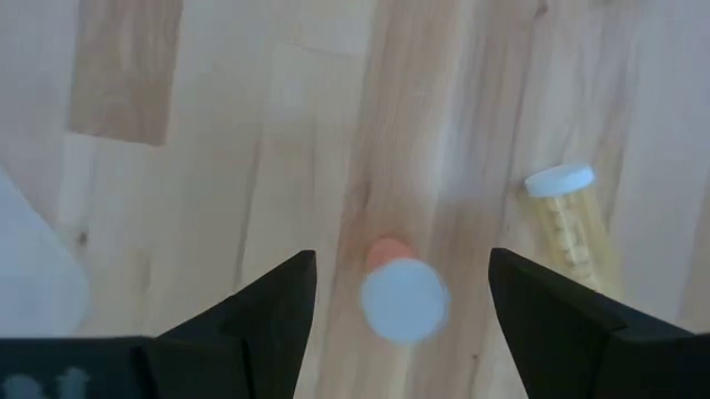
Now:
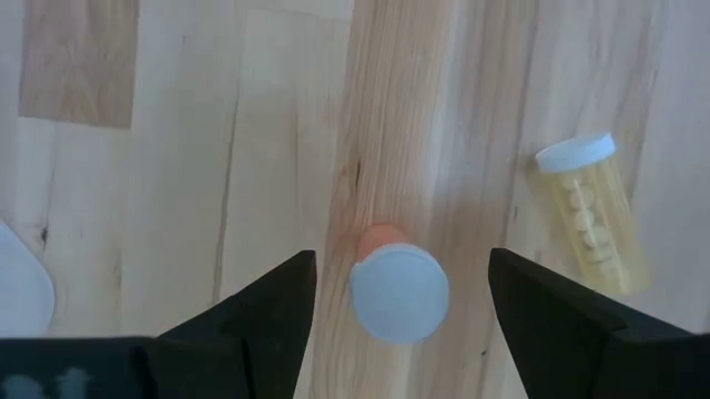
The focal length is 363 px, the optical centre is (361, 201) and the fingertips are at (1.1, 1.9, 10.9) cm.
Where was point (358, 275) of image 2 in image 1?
[371, 284]
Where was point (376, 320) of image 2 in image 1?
[382, 321]
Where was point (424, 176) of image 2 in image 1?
[426, 196]
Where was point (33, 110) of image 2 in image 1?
[77, 126]
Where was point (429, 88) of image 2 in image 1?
[433, 119]
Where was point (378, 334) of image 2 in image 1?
[383, 332]
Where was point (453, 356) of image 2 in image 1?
[447, 358]
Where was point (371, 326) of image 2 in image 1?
[377, 325]
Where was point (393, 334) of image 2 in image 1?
[396, 333]
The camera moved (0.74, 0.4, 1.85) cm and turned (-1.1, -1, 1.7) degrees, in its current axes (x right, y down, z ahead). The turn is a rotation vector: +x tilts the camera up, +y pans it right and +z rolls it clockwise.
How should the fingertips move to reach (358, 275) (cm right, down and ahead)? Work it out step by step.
Same point in image 1: (371, 284)
Lens distortion: small
Corrected for the turn = (371, 284) rotated by (1.1, 1, -1.7) degrees = (380, 276)
Disparity in x = 380 - 358 = 22 px
Pixels from centre = 380 - 361 = 19 px
Depth = (focal length * move right - pixels from centre * move ahead) / disparity = (363 * 0.74 - 19 * 1.85) / 22 = (268.62 - 35.15) / 22 = 233.47 / 22 = 10.6 cm
Right of the camera = (x - centre x) * depth / focal length = (358 - 361) * 10.6 / 363 = -0.1 cm
Down from the camera = (y - centre y) * depth / focal length = (275 - 201) * 10.6 / 363 = 2.2 cm
From the fingertips = (right, down, depth) - fingertips = (-0.1, 2.2, 10.6) - (1.1, 1.9, 10.9) = (-1.2, 0.3, -0.3) cm
If I closed now, would that point be between the fingertips? yes
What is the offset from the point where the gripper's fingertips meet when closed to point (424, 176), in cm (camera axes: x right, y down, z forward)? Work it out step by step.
Same point in image 1: (426, 196)
Lens distortion: small
Corrected for the turn = (426, 196) rotated by (1.1, 1, -1.7) degrees = (432, 187)
Disparity in y = 187 - 176 = 11 px
Pixels from centre = 187 - 201 = -14 px
Depth = (focal length * move down - pixels from centre * move ahead) / disparity = (363 * 0.4 - (-14) * 1.85) / 11 = (145.2 - (-25.9)) / 11 = 171.1 / 11 = 15.6 cm
Right of the camera = (x - centre x) * depth / focal length = (424 - 361) * 15.6 / 363 = 2.7 cm
Down from the camera = (y - centre y) * depth / focal length = (176 - 201) * 15.6 / 363 = -1.1 cm
From the fingertips = (right, down, depth) - fingertips = (2.7, -1.1, 15.6) - (1.1, 1.9, 10.9) = (1.6, -3.0, 4.7) cm
If I closed now, would that point be between the fingertips? no
